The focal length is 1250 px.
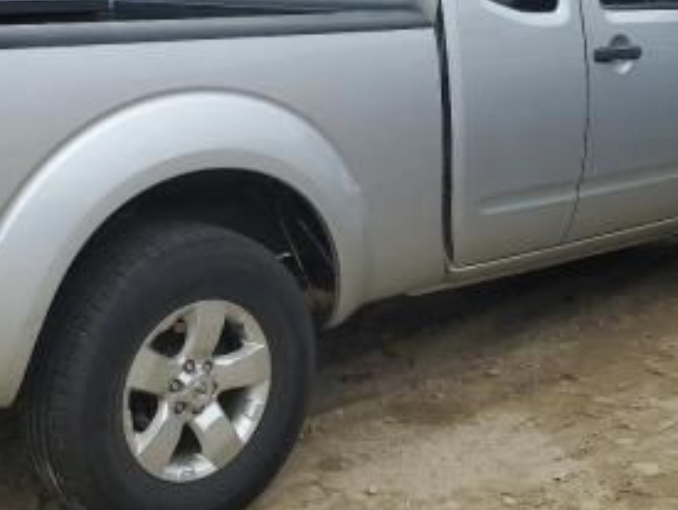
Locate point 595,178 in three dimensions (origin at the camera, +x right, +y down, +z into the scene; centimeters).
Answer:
(86, -26, 426)

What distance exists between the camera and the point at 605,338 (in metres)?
4.82

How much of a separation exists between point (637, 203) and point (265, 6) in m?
1.49

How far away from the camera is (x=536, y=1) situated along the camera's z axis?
402 cm

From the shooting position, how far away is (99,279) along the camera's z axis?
2.99 meters

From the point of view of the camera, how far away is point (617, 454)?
381 cm

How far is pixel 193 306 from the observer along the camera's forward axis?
3136 millimetres

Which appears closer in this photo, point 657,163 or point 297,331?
point 297,331

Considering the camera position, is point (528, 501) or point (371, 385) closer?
point (528, 501)

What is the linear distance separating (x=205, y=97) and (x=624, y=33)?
1789mm

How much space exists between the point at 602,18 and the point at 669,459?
1.46 m

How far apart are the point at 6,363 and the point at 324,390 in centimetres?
167

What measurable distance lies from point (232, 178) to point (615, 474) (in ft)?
4.60

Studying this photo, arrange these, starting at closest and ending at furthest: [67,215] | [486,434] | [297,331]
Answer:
1. [67,215]
2. [297,331]
3. [486,434]

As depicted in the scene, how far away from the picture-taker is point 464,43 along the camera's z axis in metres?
3.75

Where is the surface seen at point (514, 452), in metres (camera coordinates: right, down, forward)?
(0.52, 0.58, 3.82)

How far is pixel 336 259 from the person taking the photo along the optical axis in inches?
139

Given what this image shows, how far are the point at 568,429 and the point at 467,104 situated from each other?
1.07 m

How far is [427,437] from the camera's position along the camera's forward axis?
3941mm

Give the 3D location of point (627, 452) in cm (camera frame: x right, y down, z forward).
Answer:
(85, 58, 383)

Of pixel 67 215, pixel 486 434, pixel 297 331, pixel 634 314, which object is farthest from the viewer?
pixel 634 314

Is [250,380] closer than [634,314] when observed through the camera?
Yes

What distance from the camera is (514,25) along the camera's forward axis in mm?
3904
